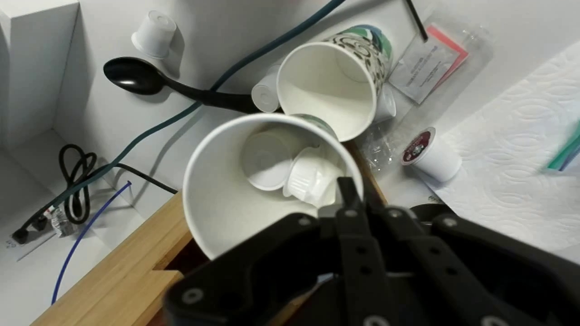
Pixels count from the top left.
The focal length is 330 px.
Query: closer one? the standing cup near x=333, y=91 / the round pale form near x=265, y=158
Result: round pale form
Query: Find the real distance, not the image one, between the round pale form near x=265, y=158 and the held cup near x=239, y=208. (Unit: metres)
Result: 0.037
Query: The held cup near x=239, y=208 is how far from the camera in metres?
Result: 0.220
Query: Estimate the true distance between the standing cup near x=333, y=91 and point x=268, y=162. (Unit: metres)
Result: 0.109
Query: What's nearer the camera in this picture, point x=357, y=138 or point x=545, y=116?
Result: point x=545, y=116
